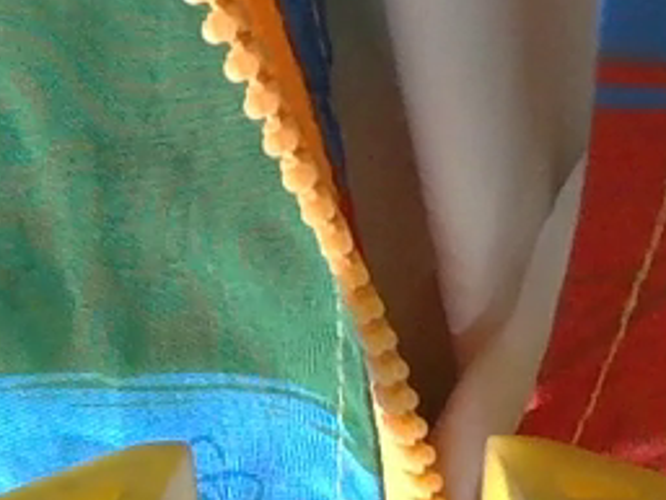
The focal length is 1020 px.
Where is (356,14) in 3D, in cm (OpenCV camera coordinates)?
(0.2, -2.1, 8.7)

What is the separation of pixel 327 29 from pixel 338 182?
1.4cm

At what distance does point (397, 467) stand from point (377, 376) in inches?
0.42

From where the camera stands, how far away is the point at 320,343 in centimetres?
10.8

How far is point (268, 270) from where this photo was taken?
0.349 ft

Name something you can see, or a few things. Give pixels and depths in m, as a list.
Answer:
- zipper (270, 104): 0.086 m

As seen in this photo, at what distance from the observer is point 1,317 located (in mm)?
114

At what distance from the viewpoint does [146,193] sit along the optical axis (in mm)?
105

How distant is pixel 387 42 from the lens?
0.087m

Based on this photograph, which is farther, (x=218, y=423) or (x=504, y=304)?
(x=218, y=423)

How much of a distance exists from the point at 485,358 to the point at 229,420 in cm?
3.3

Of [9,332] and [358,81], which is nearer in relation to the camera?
[358,81]

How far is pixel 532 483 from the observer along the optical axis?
82 millimetres

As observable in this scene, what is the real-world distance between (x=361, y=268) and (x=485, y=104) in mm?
19

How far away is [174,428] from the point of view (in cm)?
11.9

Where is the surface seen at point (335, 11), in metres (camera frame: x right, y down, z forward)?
(0.000, -0.021, 0.088)

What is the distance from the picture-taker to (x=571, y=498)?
0.080 meters
